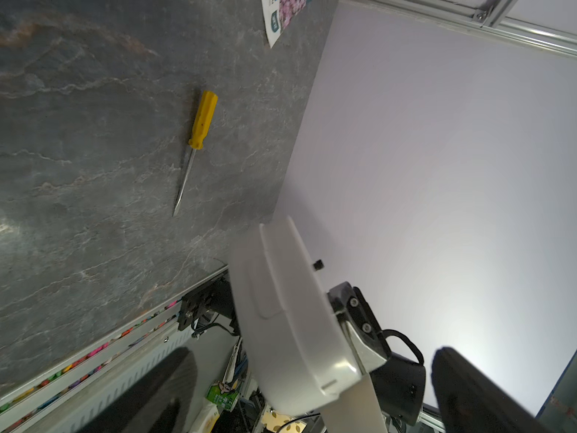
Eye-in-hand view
The distance separating the screwdriver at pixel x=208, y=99 from the fingertips is 31 centimeters.
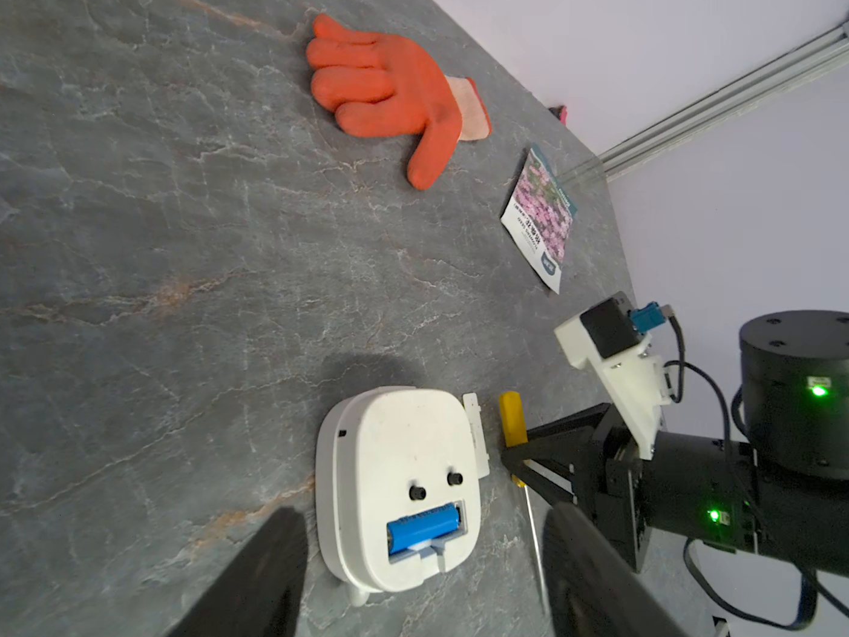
The distance separating the yellow screwdriver from the fingertips is 24 centimeters.
